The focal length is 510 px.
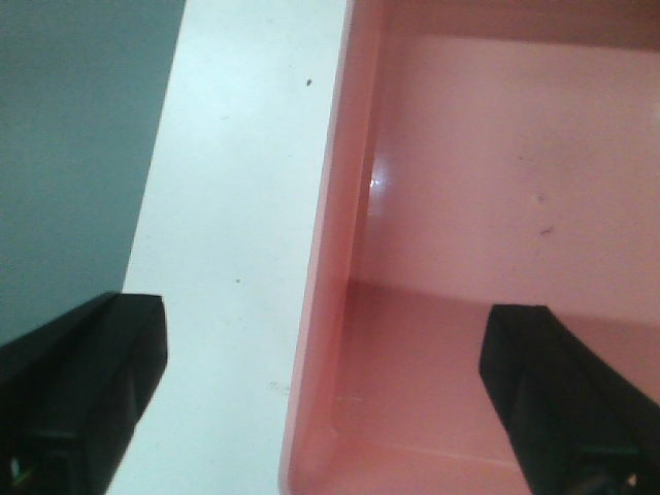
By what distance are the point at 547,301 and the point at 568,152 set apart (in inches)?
3.50

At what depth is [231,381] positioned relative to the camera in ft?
1.014

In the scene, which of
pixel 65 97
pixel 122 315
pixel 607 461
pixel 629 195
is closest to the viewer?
pixel 607 461

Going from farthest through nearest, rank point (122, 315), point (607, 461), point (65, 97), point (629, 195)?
point (65, 97) → point (629, 195) → point (122, 315) → point (607, 461)

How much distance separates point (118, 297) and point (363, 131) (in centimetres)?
22.1

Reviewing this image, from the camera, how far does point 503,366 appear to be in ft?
0.351

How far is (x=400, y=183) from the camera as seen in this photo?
0.311 meters

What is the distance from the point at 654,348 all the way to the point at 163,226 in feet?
0.953

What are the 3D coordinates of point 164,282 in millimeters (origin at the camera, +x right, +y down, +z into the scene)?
(-98, 36, 323)

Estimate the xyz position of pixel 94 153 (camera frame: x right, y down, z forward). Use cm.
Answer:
(-57.0, -18.3, 130.0)

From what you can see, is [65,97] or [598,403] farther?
[65,97]

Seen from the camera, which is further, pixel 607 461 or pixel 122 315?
pixel 122 315

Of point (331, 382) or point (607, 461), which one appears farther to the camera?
point (331, 382)

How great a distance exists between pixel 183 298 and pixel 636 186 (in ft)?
0.899

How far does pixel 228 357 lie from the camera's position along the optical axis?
312 mm

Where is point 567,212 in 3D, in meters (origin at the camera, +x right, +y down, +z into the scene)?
(0.143, -0.007, 0.294)

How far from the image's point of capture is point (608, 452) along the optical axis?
0.074 metres

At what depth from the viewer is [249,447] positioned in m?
0.301

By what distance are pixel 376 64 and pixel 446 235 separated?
0.117m

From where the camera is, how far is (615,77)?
29.2 cm

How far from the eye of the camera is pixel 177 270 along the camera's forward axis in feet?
1.066

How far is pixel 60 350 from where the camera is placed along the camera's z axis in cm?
9.2

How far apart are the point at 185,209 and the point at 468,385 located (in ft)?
0.669
